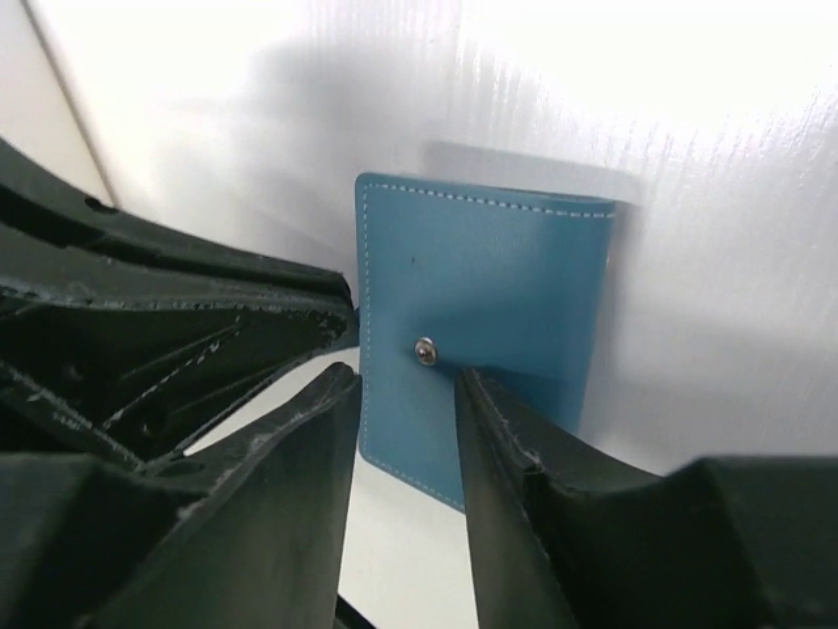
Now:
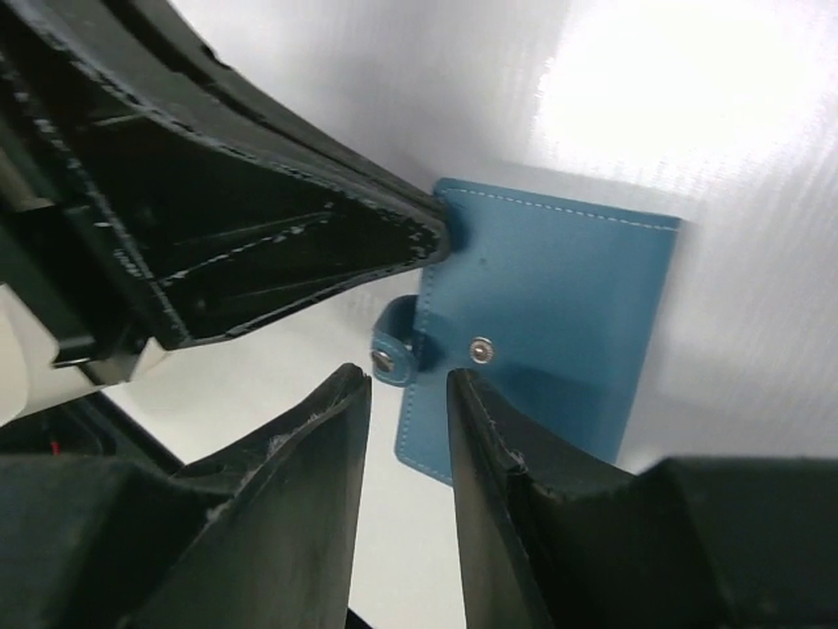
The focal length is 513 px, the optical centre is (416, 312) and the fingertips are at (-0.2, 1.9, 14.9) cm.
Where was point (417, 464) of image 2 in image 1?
[379, 463]
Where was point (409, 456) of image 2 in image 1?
[371, 455]
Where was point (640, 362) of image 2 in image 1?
[590, 350]
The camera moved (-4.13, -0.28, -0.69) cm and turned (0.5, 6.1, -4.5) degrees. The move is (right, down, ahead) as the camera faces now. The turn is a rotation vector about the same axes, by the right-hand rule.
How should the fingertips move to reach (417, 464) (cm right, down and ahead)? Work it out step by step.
Match in image 1: (379, 463)
Lens distortion: small
Corrected for the turn = (379, 463) rotated by (-0.5, -6.1, 4.5) degrees = (311, 465)
Disparity in x = 311 - 417 = -106 px
Pixels from centre = 311 - 416 = -105 px
Depth = (focal length * move right - pixels from centre * move ahead) / disparity = (513 * (-4.13) - (-105) * (-0.69)) / (-106) = (-2118.69 - 72.45) / (-106) = -2191.14 / (-106) = 20.7 cm
Right of the camera = (x - centre x) * depth / focal length = (417 - 416) * 20.7 / 513 = 0.0 cm
Down from the camera = (y - centre y) * depth / focal length = (464 - 312) * 20.7 / 513 = 6.1 cm
From the fingertips = (right, down, depth) - fingertips = (0.0, 6.1, 20.7) - (-0.2, 1.9, 14.9) = (0.2, 4.2, 5.8) cm
Is that point where the fingertips would close? no
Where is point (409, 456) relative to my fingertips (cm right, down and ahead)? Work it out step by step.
Match in image 1: (371, 455)
Lens distortion: small
Corrected for the turn = (371, 455) rotated by (-0.5, -6.1, 4.5) degrees = (304, 456)
Disparity in x = 304 - 409 = -105 px
Pixels from centre = 304 - 416 = -112 px
Depth = (focal length * move right - pixels from centre * move ahead) / disparity = (513 * (-4.13) - (-112) * (-0.69)) / (-105) = (-2118.69 - 77.28) / (-105) = -2195.97 / (-105) = 20.9 cm
Right of the camera = (x - centre x) * depth / focal length = (409 - 416) * 20.9 / 513 = -0.3 cm
Down from the camera = (y - centre y) * depth / focal length = (456 - 312) * 20.9 / 513 = 5.9 cm
From the fingertips = (right, down, depth) - fingertips = (-0.3, 5.9, 20.9) - (-0.2, 1.9, 14.9) = (-0.1, 4.0, 6.0) cm
Is that point where the fingertips would close? no
